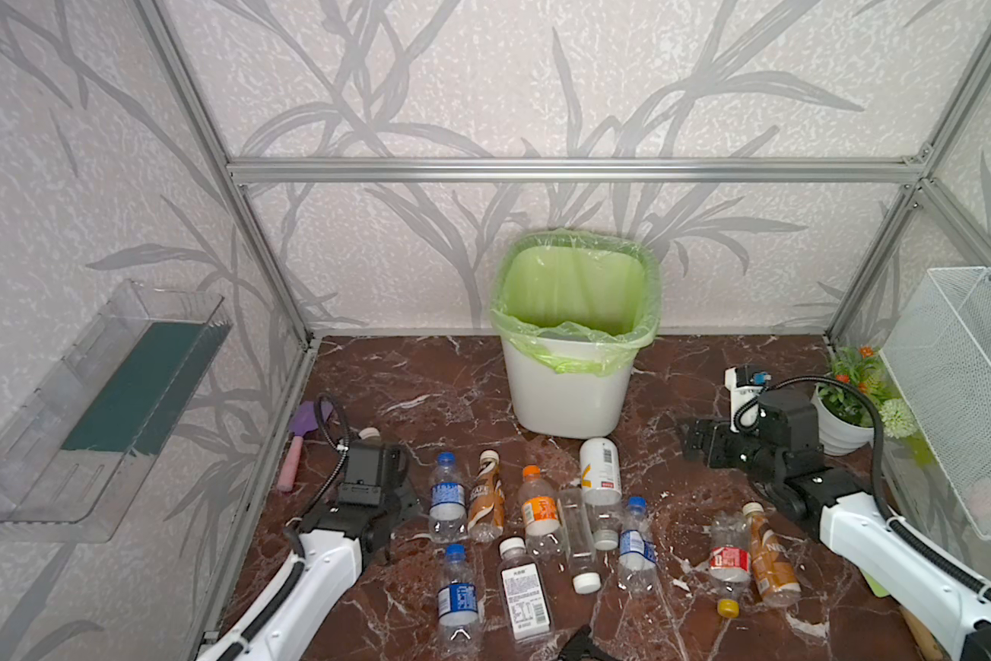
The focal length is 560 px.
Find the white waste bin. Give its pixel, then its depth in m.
(547, 398), 0.975 m
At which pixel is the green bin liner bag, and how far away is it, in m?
(582, 303), 1.063 m
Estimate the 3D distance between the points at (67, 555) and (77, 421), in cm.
16.0
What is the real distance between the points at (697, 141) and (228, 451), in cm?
99.1
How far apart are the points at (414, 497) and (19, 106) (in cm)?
63.5
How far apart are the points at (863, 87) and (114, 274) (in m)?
1.139
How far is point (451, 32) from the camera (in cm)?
82.9
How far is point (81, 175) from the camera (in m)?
0.695
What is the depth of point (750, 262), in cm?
116.2
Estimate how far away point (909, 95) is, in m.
0.900
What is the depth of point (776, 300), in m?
1.238
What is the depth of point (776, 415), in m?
0.661
